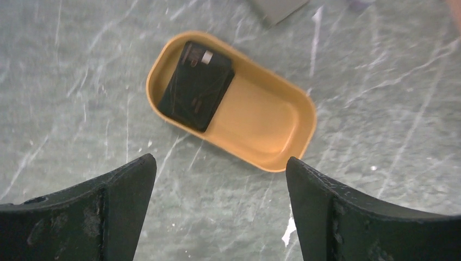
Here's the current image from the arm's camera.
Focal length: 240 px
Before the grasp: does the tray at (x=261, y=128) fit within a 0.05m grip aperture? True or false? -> false
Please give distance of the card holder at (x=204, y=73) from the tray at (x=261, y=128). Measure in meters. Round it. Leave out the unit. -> 0.10
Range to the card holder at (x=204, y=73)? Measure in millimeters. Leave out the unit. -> 262
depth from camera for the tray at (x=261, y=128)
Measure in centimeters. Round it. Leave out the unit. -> 30
